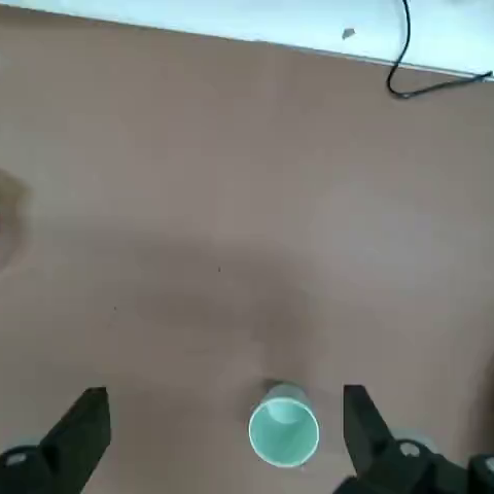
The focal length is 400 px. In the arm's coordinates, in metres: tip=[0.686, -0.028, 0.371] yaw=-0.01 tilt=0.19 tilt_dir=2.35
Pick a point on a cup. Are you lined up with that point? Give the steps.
Cup: pixel (283, 428)
Spot straight below the gripper: (284, 295)
Gap right in the picture ≈ -0.001 m
Gap up in the picture ≈ -0.171 m
Picture right, in the arm's axes = (cos(yaw), sin(yaw)) = (cos(-0.01), sin(-0.01)) = (1.000, -0.010)
Picture up, in the arm's axes = (-sin(yaw), cos(yaw)) = (0.010, 1.000)
Move = gap right * picture right + gap up * picture up = -0.001 * (1.000, -0.010) + (-0.171) * (0.010, 1.000) = (-0.003, -0.171) m
Target = tip + move = (0.686, -0.028) + (-0.003, -0.171) = (0.683, -0.199) m
Length of the move = sqrt((-0.003)^2 + (-0.171)^2) = 0.171 m
Lined up (within 0.02 m)? 0.171 >= 0.02, so no
